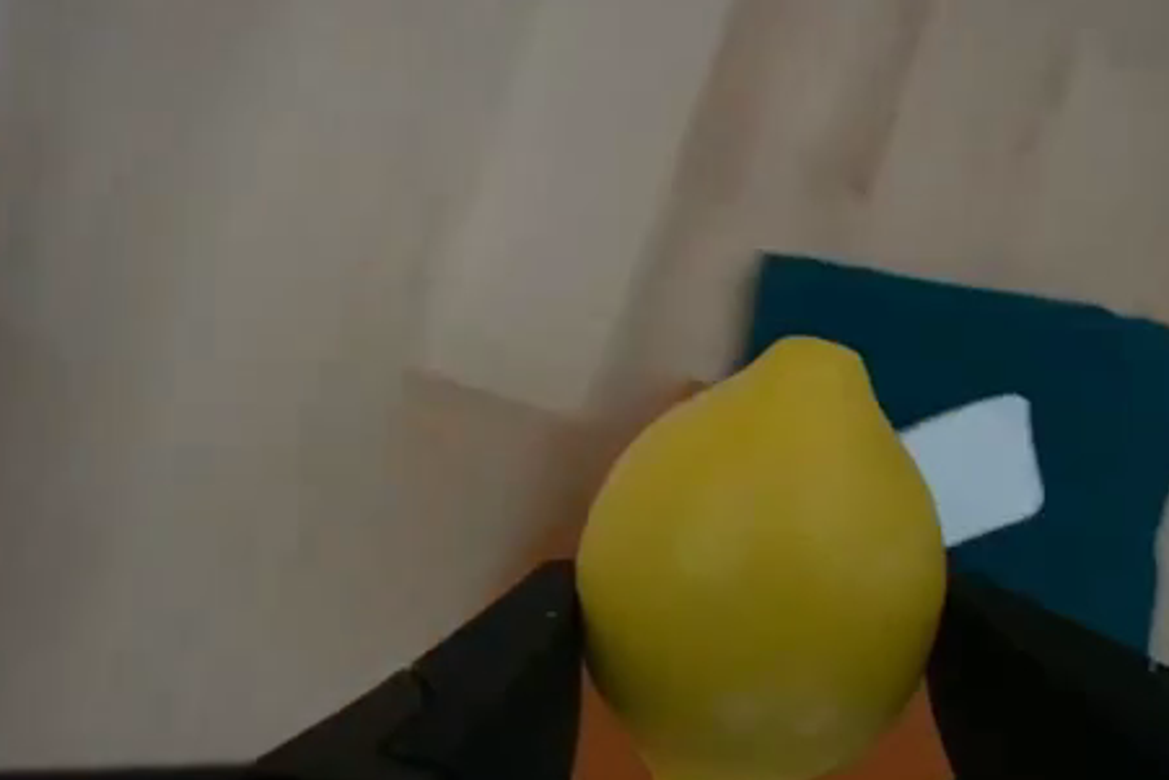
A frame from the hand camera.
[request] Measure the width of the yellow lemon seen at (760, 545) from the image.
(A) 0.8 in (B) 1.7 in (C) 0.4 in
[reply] B
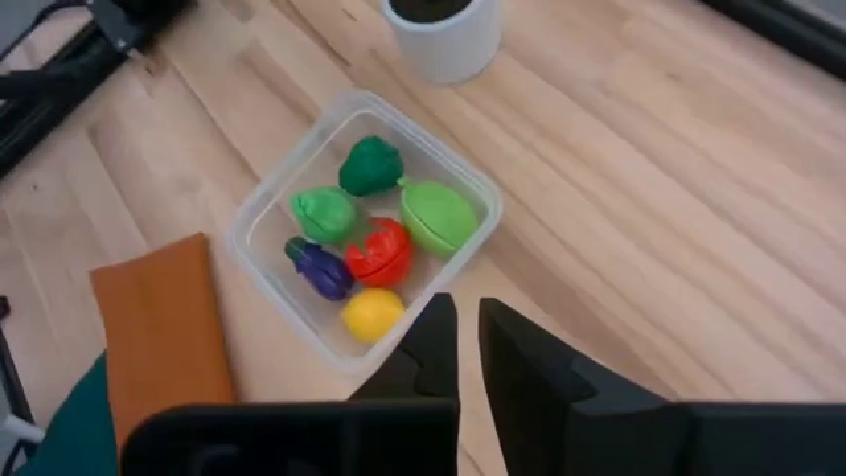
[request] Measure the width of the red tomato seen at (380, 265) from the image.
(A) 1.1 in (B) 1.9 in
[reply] B
